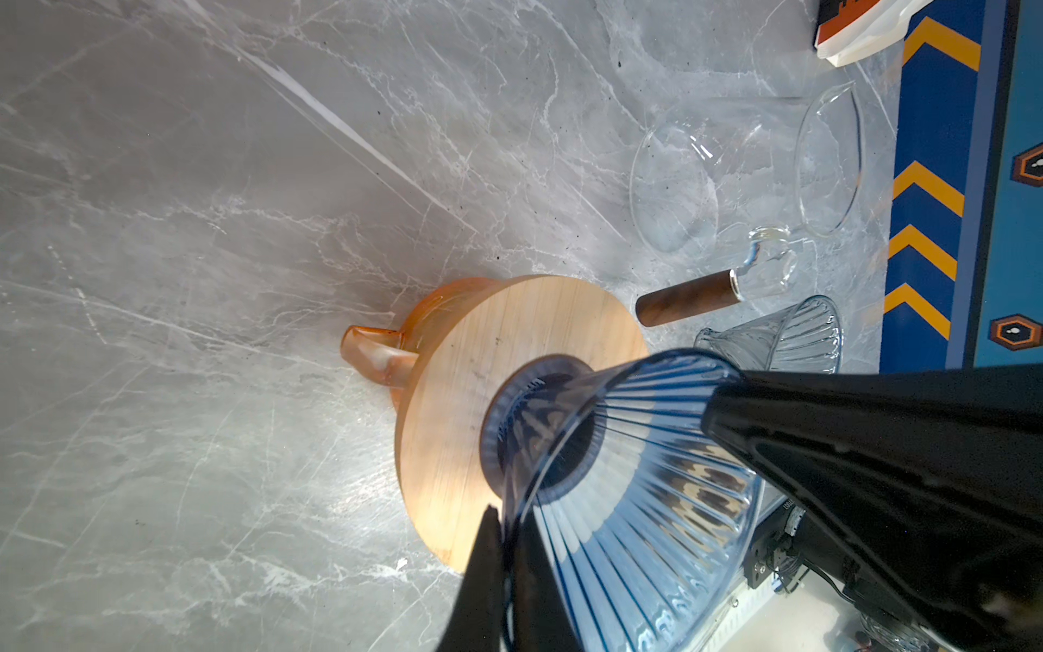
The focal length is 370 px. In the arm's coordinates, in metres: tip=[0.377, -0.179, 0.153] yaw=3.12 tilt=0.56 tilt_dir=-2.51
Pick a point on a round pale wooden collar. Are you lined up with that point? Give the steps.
Round pale wooden collar: at (530, 318)
Spot straight below the gripper: (452, 454)
Error right in the image ≈ 0.031 m
Error up in the image ≈ 0.045 m
Image right, in the arm's axes = (cos(yaw), sin(yaw)) = (cos(3.12), sin(3.12)) = (-1.000, 0.022)
Image up, in the arm's axes = (-sin(yaw), cos(yaw)) = (-0.022, -1.000)
Move = error right × image right + error up × image up = 0.031 × (-1.000, 0.022) + 0.045 × (-0.022, -1.000) = (-0.032, -0.044) m
Goal = tip + move = (0.377, -0.179) + (-0.032, -0.044) = (0.345, -0.223) m
Distance to move = √((-0.032)² + (-0.044)²) = 0.054 m
Lined up (within 0.02 m)? 0.054 ≥ 0.02, so no
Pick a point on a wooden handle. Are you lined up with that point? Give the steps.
Wooden handle: at (693, 297)
Spot straight below the gripper: (452, 454)
Error right in the image ≈ 0.171 m
Error up in the image ≈ 0.045 m
Image right, in the arm's axes = (cos(yaw), sin(yaw)) = (cos(3.12), sin(3.12)) = (-1.000, 0.022)
Image up, in the arm's axes = (-sin(yaw), cos(yaw)) = (-0.022, -1.000)
Move = error right × image right + error up × image up = 0.171 × (-1.000, 0.022) + 0.045 × (-0.022, -1.000) = (-0.172, -0.041) m
Goal = tip + move = (0.377, -0.179) + (-0.172, -0.041) = (0.205, -0.220) m
Distance to move = √((-0.172)² + (-0.041)²) = 0.177 m
Lined up (within 0.02 m)? 0.177 ≥ 0.02, so no
